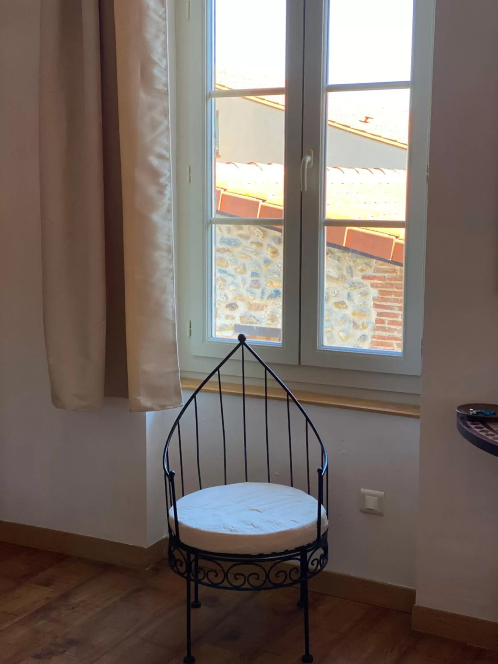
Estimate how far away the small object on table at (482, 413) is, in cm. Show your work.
Endpoints: (469, 411), (495, 414)
Real size ≈ 7.0 cm
Size in pixels = √((495 − 469)² + (414 − 411)²) = 26 px
Focal length ≈ 710 px
Distance = focal length × real size / size in pixels = 710 × 7.0 / 26 = 191.2 cm
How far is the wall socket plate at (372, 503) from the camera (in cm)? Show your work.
Endpoints: (372, 489), (372, 514)
Real size ≈ 8.0 cm
Size in pixels = 514 − 489 = 25 px
Distance = focal length × real size / size in pixels = 710 × 8.0 / 25 = 227.2 cm
